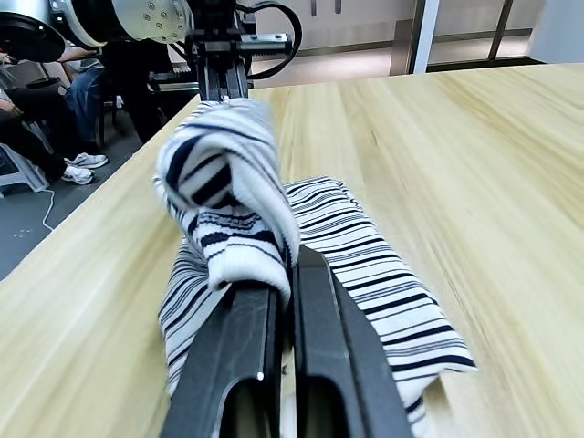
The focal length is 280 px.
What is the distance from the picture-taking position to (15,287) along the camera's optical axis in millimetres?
226

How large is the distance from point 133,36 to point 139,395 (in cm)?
33.2

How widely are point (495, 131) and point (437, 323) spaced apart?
0.320m

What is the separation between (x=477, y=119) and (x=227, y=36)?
13.31 inches

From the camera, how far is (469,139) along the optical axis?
34.0 cm

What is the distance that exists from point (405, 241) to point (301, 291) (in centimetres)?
17.1

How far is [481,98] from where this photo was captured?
434 millimetres

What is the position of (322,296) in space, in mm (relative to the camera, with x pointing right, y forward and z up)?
(8, 65, -14)

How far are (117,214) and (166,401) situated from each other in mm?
220

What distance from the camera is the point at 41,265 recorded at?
245 mm

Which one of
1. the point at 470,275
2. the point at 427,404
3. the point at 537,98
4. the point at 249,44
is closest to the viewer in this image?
the point at 427,404

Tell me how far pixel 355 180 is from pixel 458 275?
0.143 m

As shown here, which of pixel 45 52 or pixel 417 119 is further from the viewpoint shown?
pixel 417 119

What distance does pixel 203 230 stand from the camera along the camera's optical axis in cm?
7.6

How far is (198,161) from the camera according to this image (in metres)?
0.076

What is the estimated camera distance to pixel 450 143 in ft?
1.099

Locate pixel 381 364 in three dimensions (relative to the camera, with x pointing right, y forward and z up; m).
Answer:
(0.018, 0.056, -0.026)

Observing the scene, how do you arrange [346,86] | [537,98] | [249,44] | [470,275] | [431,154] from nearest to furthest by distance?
[470,275] → [249,44] → [431,154] → [537,98] → [346,86]

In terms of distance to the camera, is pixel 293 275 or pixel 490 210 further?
pixel 490 210

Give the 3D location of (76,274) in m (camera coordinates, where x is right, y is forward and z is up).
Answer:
(-0.179, 0.232, -0.032)

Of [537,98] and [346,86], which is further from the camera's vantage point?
[346,86]

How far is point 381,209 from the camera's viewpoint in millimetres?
248

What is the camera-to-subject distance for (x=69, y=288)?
22.1 cm
